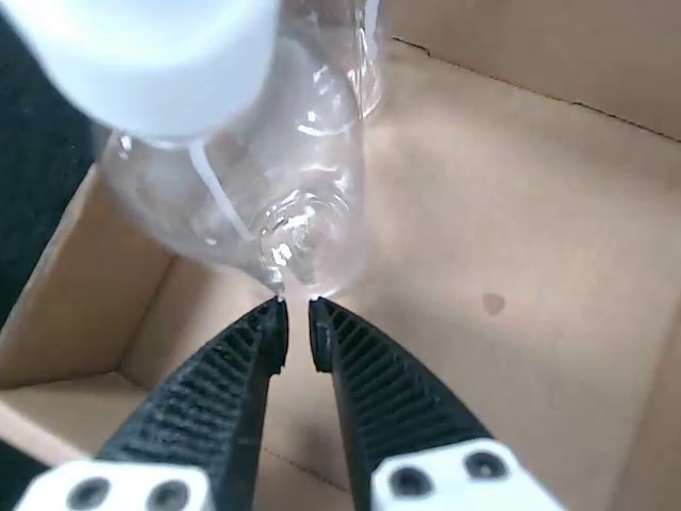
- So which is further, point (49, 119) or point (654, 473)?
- point (49, 119)
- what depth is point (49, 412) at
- 11.4 cm
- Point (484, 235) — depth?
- 15.6 cm
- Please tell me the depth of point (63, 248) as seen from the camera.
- 12.0 cm
